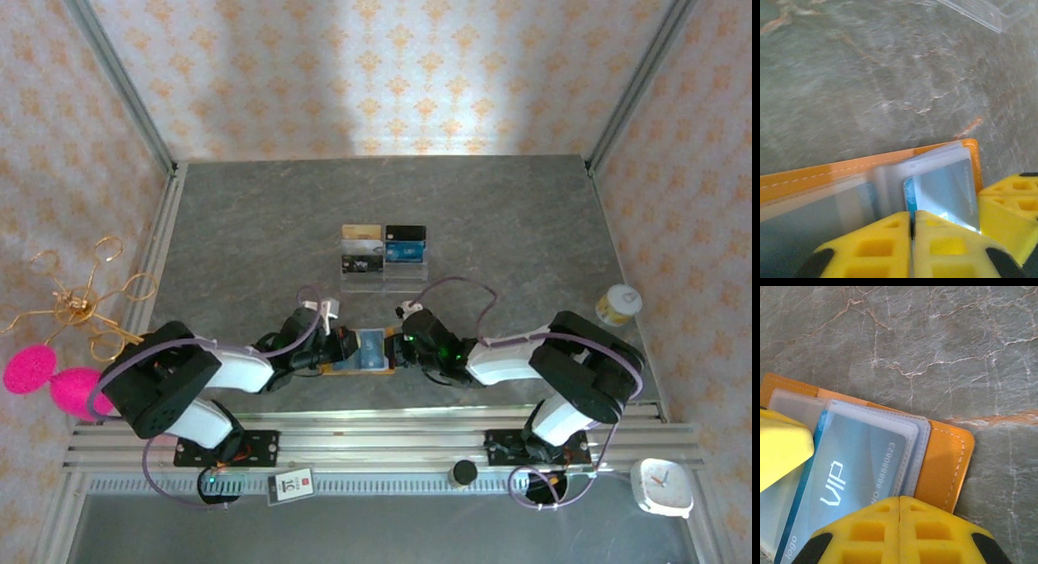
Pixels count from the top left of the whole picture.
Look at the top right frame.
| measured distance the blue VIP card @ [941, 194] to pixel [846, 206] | 4.4 centimeters |
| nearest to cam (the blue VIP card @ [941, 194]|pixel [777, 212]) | Pixel [777, 212] |
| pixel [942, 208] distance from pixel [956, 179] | 1.8 centimeters |
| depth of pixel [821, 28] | 9.4 centimeters |
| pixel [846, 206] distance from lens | 9.2 centimeters |
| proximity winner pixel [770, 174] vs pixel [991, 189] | Pixel [770, 174] |
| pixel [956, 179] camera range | 11.7 centimeters |
